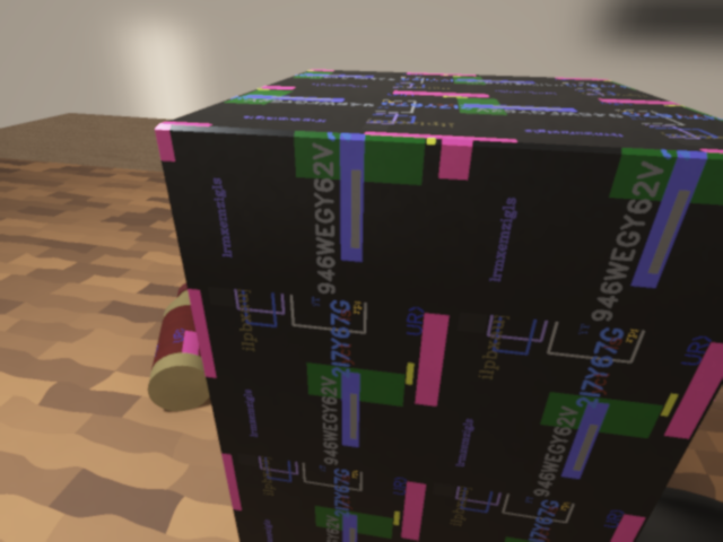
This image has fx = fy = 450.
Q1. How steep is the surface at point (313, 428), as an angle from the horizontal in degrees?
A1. 90°

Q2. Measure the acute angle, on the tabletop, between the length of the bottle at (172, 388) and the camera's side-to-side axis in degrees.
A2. 76°

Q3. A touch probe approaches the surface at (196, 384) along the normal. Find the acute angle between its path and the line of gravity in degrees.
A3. 90°

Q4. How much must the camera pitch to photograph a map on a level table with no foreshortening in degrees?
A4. 61°

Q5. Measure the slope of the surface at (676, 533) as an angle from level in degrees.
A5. 23°

